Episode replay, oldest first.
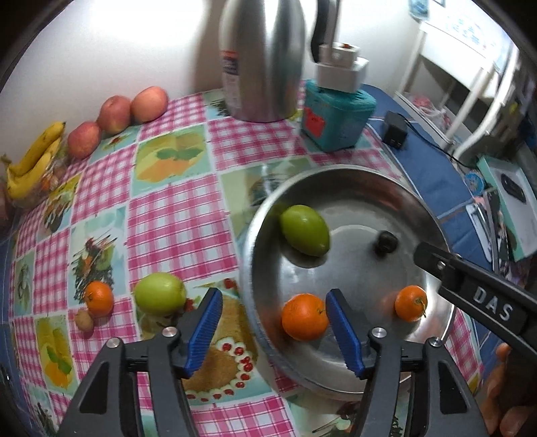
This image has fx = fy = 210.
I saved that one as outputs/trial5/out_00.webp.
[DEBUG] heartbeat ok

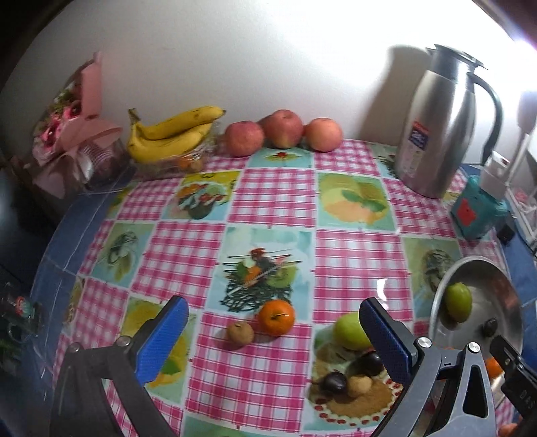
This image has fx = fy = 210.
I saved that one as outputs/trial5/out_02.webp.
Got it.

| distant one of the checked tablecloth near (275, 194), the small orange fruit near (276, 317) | the checked tablecloth |
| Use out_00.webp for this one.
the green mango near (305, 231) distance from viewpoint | 17.7cm |
